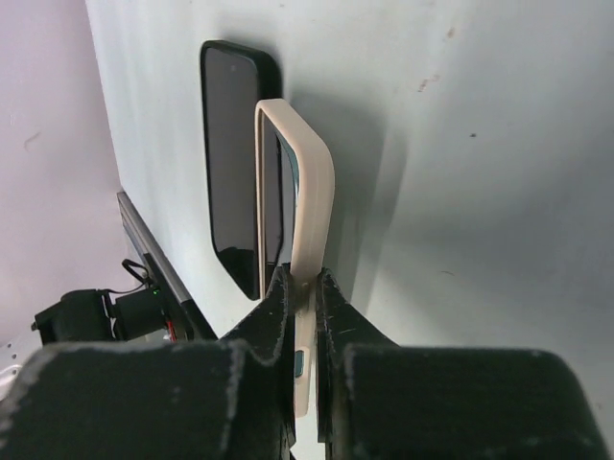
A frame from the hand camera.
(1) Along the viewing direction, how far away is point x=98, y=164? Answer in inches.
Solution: 27.2
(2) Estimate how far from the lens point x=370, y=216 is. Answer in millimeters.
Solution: 151
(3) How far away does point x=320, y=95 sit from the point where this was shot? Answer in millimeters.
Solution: 159
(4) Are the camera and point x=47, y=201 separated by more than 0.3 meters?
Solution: yes
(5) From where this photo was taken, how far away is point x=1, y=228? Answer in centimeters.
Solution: 64.9
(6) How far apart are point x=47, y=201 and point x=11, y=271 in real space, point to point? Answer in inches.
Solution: 6.0
